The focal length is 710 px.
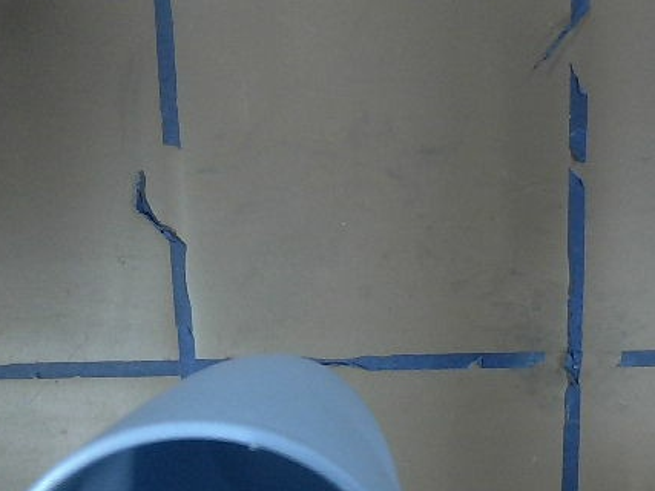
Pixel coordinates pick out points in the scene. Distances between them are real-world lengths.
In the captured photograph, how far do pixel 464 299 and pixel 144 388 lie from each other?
20.4 cm

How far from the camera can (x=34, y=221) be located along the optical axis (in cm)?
43.4

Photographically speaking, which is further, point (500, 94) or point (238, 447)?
point (500, 94)

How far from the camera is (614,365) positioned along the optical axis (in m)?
0.422

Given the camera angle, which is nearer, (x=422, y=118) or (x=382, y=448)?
(x=382, y=448)

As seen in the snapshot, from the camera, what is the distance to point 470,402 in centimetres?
42.9

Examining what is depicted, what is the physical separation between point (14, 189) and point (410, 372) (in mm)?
261

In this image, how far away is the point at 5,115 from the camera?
1.405 feet

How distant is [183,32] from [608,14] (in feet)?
0.791

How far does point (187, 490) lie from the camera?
20.1 centimetres

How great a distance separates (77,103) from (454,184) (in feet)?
0.738

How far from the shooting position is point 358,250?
424 millimetres

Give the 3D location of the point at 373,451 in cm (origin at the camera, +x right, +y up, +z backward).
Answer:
(1.2, -5.5, -18.7)

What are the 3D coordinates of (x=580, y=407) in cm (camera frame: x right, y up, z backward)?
(15.6, -10.0, -42.5)

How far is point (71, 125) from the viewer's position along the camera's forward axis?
427mm

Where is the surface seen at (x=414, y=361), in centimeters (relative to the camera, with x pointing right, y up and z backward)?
(5.3, -7.1, -42.8)

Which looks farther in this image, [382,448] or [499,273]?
[499,273]

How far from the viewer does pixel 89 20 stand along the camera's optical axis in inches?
16.52

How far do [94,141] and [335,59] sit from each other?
0.149 metres

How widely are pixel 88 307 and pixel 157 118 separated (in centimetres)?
12.2

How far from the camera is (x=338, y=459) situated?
128mm
